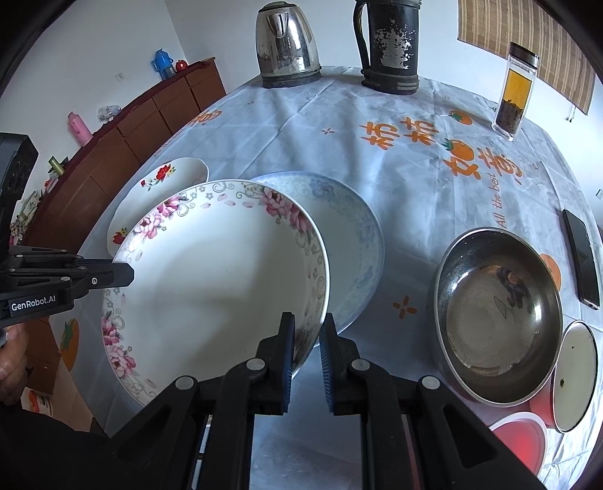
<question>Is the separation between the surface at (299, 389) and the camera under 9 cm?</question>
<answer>no</answer>
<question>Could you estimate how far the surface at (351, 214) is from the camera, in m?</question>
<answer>around 0.204 m</answer>
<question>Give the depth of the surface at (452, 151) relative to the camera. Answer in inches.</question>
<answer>around 10.5 in</answer>
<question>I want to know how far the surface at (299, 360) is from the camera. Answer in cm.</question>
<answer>around 10.8 cm</answer>
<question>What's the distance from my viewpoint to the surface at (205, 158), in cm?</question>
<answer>around 33.3 cm</answer>
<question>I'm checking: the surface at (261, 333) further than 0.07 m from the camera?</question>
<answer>yes</answer>
